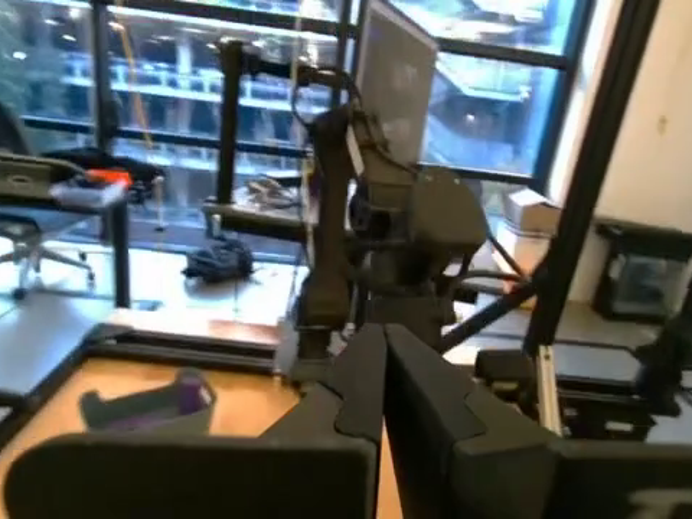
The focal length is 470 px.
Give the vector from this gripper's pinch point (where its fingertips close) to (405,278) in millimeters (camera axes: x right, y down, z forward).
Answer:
(45, -3, 314)

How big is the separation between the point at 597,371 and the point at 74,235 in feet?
11.55

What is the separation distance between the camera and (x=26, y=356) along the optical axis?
6.918ft

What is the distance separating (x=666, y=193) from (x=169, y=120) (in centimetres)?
338.8

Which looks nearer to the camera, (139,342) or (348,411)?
(348,411)

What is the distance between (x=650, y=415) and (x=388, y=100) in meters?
0.84

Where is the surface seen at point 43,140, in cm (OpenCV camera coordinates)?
(-213.3, -84.0, 324.6)

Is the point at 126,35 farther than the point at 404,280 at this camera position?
Yes

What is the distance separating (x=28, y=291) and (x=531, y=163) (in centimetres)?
349.3

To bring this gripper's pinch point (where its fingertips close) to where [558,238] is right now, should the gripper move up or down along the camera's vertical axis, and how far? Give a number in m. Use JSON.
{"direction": "up", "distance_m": 0.052}

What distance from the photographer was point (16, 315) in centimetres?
244.2

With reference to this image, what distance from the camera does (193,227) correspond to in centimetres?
347.2

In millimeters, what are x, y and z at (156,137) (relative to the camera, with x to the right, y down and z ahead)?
(-1354, -869, 3308)

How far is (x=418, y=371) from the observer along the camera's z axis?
7.9cm

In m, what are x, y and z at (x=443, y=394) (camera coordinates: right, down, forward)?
(0.015, 0.020, 0.070)

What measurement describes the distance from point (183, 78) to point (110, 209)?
5.388 ft

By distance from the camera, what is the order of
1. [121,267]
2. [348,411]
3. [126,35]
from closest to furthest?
1. [348,411]
2. [121,267]
3. [126,35]

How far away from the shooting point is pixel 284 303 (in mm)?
2889

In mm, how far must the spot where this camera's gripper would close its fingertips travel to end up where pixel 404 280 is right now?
318

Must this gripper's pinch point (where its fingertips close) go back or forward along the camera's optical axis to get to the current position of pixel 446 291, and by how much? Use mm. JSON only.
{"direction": "forward", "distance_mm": 306}

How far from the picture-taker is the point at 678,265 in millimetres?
3242

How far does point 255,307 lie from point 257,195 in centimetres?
157.3

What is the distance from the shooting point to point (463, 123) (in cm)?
340.1

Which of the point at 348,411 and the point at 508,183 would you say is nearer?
the point at 348,411

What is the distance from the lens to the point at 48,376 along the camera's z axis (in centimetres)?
65.6

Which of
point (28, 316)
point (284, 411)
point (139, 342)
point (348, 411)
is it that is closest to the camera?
point (348, 411)

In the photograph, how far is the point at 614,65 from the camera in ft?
2.03
